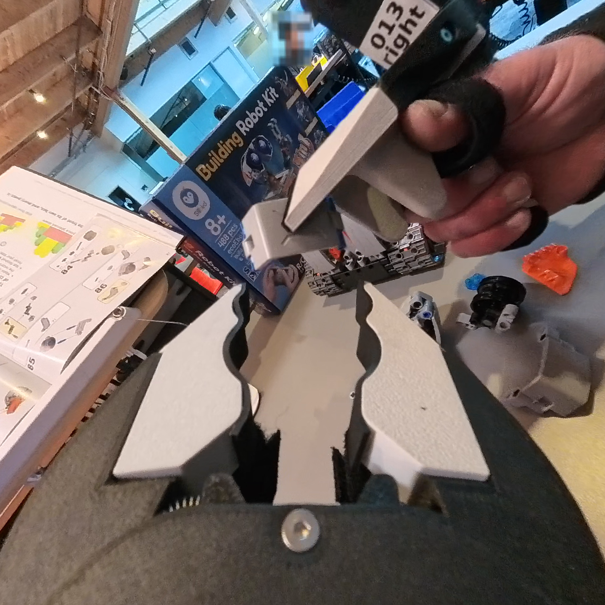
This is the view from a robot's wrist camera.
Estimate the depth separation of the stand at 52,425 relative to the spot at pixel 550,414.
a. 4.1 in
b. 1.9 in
a
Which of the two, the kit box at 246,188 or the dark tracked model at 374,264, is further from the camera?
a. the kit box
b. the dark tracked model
a
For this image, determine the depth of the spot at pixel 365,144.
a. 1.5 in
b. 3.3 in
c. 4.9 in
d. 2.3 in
c
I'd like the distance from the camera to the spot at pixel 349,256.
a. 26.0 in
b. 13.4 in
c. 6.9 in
b
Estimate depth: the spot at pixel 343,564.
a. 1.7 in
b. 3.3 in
a
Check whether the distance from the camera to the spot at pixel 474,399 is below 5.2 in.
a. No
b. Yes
b
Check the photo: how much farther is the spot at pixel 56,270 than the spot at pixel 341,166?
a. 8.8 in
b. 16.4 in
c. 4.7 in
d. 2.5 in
a
